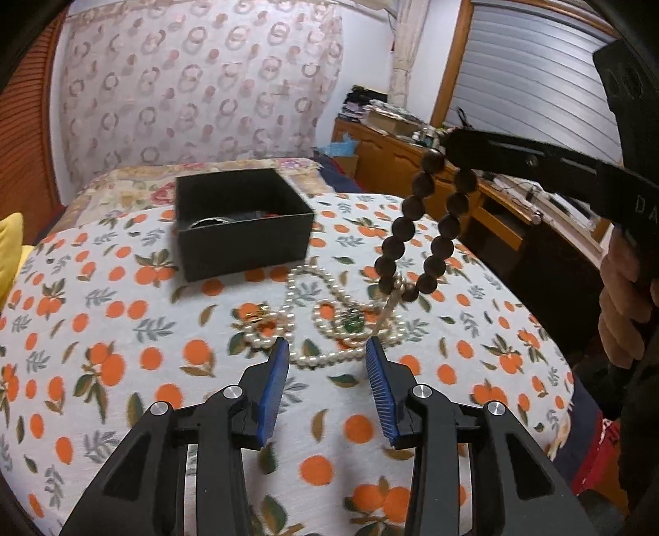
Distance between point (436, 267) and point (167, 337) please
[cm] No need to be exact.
19
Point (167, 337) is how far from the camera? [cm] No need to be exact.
16
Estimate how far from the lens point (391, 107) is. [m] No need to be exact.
1.52
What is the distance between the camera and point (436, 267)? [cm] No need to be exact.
13
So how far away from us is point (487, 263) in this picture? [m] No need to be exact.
1.43
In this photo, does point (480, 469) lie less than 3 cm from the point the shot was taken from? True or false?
false
